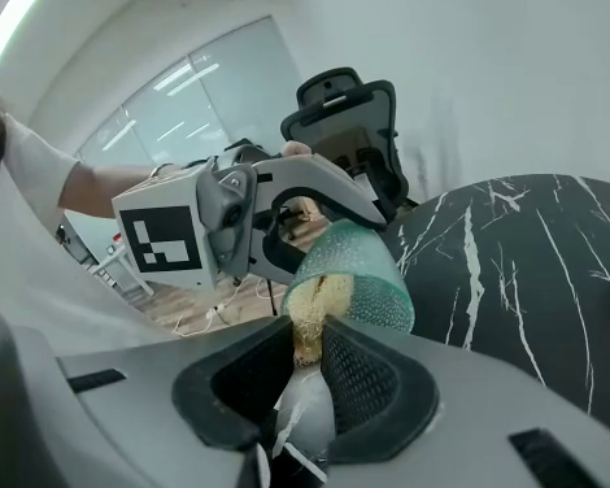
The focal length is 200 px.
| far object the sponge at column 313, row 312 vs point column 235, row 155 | Point column 235, row 155 |
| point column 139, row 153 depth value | 84.5 inches |
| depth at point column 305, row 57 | 62.5 inches |
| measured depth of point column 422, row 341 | 2.7 inches |
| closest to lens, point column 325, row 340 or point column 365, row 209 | Point column 325, row 340 |
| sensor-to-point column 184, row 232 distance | 4.8 inches |
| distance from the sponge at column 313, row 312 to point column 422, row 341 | 2.3 inches |
